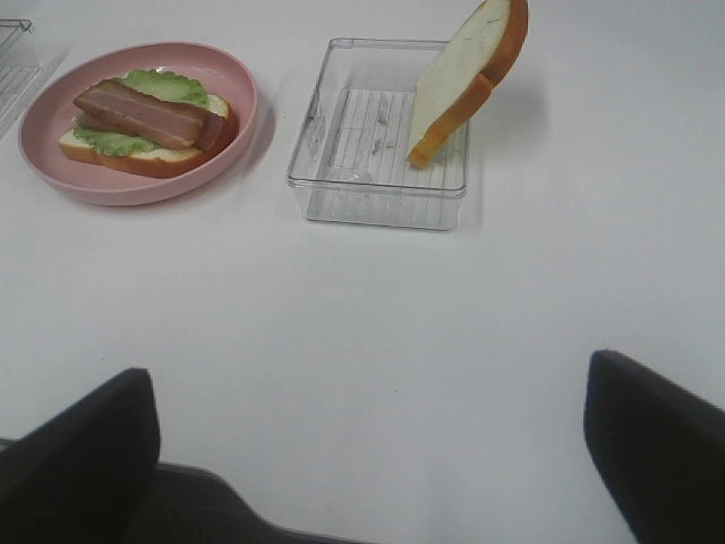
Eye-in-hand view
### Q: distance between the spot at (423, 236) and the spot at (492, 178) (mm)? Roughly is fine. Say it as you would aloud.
eighty-five millimetres

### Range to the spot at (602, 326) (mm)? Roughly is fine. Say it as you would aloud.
three hundred seventy-seven millimetres

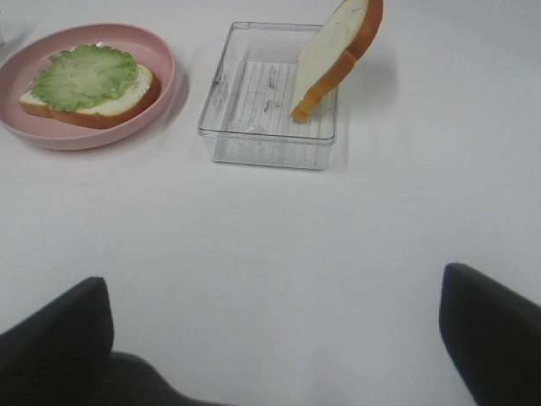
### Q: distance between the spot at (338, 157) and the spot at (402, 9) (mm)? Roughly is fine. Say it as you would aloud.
two hundred ninety-seven millimetres

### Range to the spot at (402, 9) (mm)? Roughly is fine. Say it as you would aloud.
six hundred five millimetres

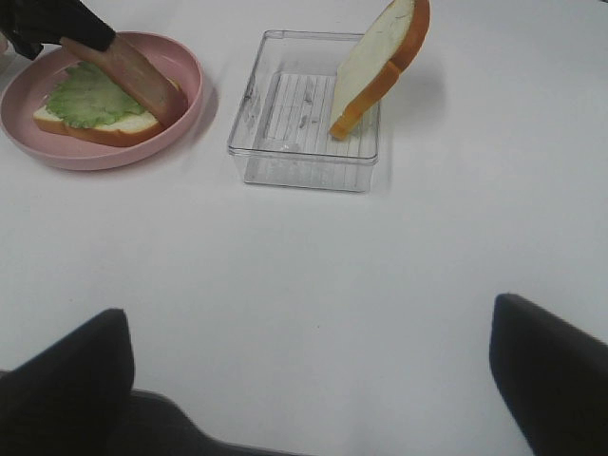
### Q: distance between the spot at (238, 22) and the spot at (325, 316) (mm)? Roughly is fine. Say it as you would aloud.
four hundred twenty-nine millimetres

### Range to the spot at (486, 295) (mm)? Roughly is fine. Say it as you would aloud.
three hundred sixty-eight millimetres

